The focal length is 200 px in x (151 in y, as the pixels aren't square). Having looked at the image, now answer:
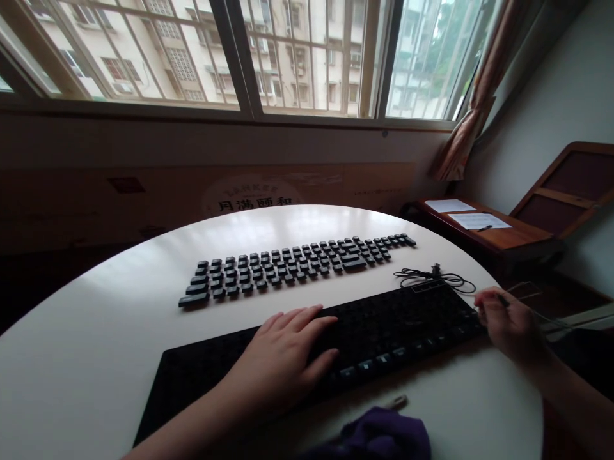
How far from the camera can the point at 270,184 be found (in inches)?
53.32

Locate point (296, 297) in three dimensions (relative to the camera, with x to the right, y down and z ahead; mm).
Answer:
(-14, 154, 362)

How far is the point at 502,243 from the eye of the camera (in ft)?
2.699

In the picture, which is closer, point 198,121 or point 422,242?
point 422,242

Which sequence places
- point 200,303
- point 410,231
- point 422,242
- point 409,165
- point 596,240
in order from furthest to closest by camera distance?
point 409,165 > point 596,240 > point 410,231 > point 422,242 > point 200,303

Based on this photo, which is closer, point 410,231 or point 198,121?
point 410,231

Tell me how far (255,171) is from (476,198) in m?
1.516

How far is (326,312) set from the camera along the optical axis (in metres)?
0.312

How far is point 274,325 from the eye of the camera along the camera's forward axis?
28.6cm

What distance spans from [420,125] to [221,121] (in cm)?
121.4

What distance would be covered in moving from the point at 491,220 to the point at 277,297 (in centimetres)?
137.8

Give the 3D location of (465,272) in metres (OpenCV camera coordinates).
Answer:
(0.327, 0.119, 0.361)

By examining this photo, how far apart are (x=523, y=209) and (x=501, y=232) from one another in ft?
1.242

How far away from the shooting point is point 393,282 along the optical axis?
0.366 m

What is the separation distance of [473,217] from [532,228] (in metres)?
0.313

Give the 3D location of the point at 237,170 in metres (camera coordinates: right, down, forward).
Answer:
(-0.375, -0.451, 1.297)

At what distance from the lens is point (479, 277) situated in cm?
34.7

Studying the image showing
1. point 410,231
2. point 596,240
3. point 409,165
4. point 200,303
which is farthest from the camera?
point 409,165

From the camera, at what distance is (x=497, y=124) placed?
1130mm

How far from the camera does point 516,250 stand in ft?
2.625

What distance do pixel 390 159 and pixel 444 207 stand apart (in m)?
0.604

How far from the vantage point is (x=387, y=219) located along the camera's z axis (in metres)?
0.613
